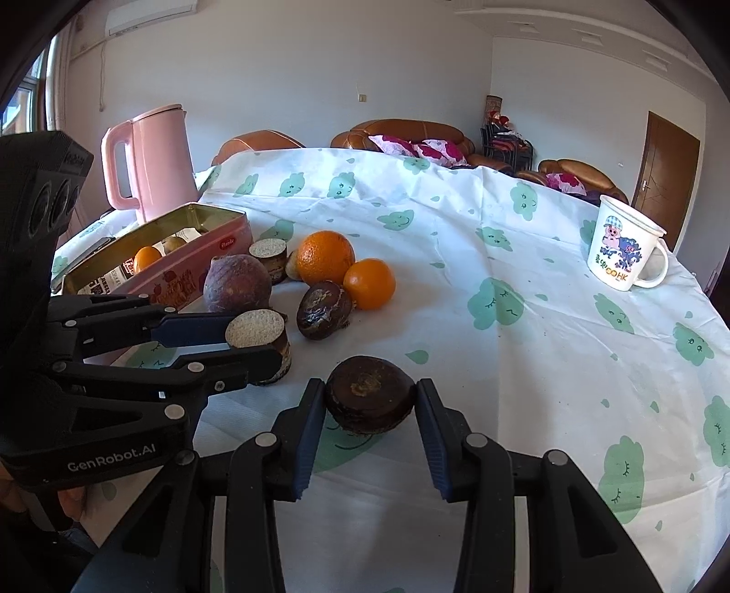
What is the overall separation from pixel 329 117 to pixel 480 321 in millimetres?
2875

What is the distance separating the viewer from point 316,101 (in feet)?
6.81

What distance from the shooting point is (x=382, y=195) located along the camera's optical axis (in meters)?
0.40

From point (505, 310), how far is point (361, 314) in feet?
0.35

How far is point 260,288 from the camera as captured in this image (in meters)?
0.17

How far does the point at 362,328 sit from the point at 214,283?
101 mm

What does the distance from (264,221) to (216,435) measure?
0.885 feet

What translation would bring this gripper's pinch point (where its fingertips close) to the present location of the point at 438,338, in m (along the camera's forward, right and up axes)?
(0.050, 0.044, 0.021)

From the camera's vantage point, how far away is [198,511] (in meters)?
0.05

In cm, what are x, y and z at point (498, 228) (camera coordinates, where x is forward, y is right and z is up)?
(33.4, 17.4, 11.5)

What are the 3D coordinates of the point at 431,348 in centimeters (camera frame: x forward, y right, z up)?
(17.3, 4.0, -2.2)

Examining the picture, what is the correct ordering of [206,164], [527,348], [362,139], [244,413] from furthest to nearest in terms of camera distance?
[362,139] > [206,164] > [527,348] > [244,413]

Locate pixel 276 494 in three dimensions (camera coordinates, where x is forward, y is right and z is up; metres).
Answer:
(0.063, -0.026, -0.050)

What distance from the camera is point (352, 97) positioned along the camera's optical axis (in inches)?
88.50

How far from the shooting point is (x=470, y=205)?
36.1cm

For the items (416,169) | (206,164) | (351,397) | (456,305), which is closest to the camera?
(351,397)

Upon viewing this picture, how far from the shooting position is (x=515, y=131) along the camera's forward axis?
3.19m

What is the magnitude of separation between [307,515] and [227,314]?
114 millimetres

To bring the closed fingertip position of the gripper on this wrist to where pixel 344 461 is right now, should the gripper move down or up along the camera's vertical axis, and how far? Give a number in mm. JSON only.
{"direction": "down", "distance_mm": 32}

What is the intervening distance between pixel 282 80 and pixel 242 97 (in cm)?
40.5

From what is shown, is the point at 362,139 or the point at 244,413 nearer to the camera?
the point at 244,413

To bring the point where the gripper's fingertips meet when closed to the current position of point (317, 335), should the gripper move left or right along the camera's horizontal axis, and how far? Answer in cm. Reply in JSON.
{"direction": "left", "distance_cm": 3.2}

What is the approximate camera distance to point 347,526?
9.3 centimetres

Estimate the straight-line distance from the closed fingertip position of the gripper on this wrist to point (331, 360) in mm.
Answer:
44

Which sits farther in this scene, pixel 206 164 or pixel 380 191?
pixel 206 164

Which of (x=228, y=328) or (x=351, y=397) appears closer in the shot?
(x=351, y=397)

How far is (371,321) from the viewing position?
0.19 meters
